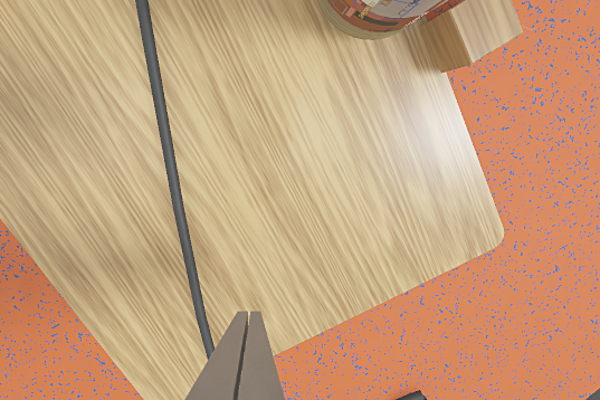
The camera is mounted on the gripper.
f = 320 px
Q: how far ahead of the gripper tips is the block @ (470, 31) along its axis
I need it in centimetres.
A: That'd be 4.5 centimetres.
Q: If I want the jaws centered on the block @ (470, 31) vertically in the wrist view, how far up or down do I go? I need it in centimetres.
A: About 12.2 centimetres up.
Q: How far ahead of the fingertips is the spot at pixel (549, 230), measured along the gripper's pointing direction? I need it in centimetres.
A: 7.6 centimetres forward.
Q: What left-right shift would put the TCP in line with the block @ (470, 31)? I need it in centimetres.
A: For the block @ (470, 31): 10.1 centimetres to the right.
